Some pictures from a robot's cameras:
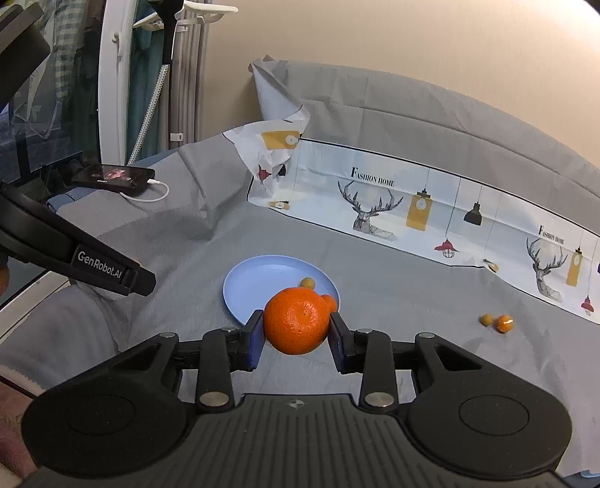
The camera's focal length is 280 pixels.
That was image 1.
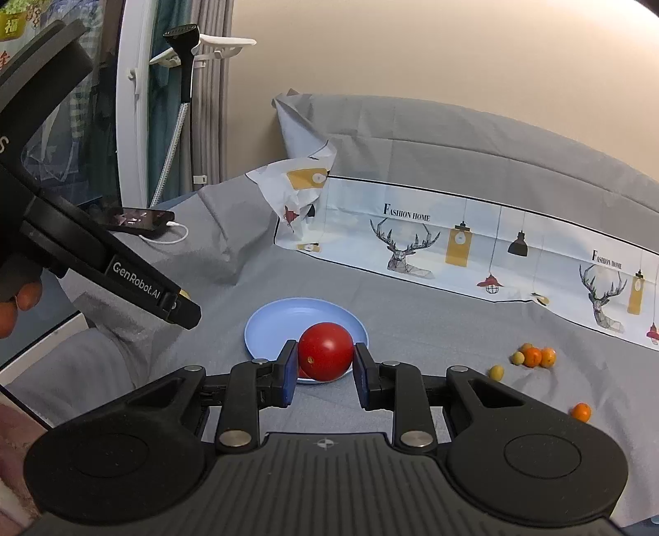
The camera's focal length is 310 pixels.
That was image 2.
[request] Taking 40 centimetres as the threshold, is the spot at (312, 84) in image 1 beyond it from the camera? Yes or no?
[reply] Yes
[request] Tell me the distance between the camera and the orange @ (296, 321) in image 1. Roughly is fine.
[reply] Maybe 12 centimetres.
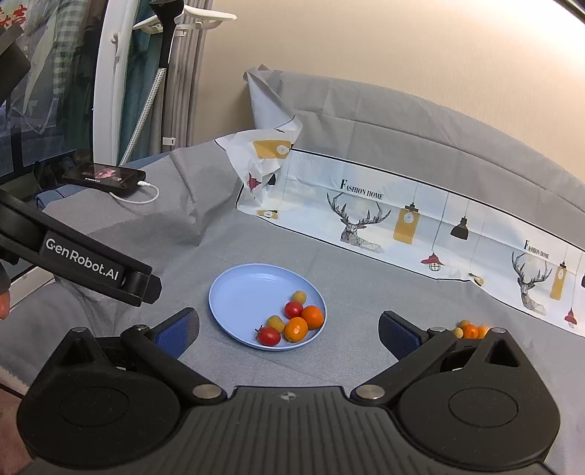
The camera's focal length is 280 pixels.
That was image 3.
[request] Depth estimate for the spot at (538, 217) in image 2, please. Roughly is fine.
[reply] 64 centimetres.
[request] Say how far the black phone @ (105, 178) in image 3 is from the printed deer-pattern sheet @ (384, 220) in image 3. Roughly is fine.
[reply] They're about 69 centimetres apart.
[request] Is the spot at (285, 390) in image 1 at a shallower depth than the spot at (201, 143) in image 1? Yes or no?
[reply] Yes
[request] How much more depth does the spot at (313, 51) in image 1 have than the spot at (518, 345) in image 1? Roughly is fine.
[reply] Roughly 38 centimetres.
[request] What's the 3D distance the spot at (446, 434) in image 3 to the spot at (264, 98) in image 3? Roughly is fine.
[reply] 87 centimetres
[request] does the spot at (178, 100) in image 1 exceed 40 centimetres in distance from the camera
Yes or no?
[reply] Yes
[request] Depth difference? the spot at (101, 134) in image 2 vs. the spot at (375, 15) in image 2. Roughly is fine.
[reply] Roughly 66 centimetres farther from the camera.
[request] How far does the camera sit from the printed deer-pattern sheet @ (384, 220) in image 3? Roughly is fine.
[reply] Its depth is about 76 centimetres.
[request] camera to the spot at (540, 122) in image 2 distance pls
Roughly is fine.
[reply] Depth: 67 centimetres.
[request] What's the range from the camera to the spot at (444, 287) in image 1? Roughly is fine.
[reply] About 56 centimetres from the camera.
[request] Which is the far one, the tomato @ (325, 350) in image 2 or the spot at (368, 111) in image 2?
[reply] Looks like the spot at (368, 111) in image 2.
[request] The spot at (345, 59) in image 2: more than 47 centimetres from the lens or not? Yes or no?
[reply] Yes
